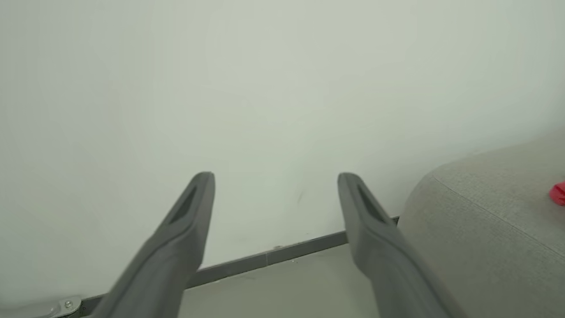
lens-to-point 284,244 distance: 91 cm.
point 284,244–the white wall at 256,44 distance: 56 cm.
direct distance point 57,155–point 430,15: 91 cm.
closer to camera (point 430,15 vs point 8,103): Point 8,103.
